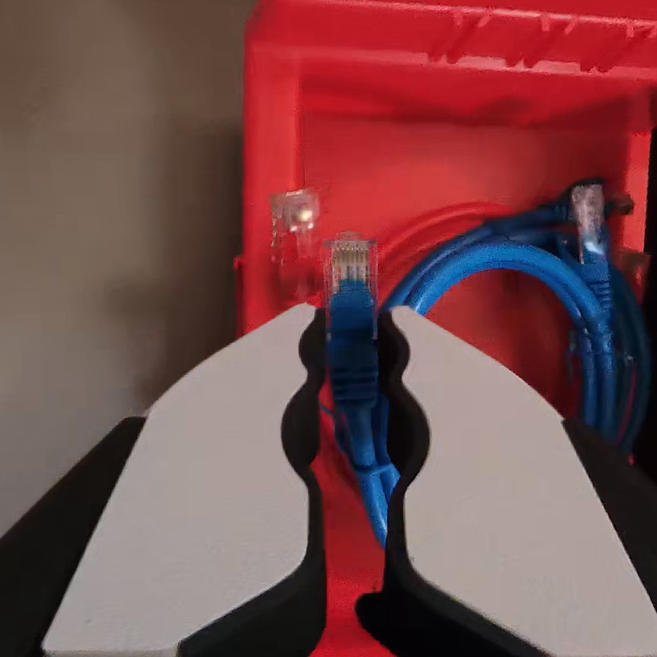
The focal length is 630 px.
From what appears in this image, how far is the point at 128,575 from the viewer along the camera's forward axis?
0.235ft

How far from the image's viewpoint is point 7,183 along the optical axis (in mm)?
226

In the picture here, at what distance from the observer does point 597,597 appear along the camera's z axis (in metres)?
0.07

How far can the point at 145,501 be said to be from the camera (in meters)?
0.08

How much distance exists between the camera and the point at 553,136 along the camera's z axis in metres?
0.24
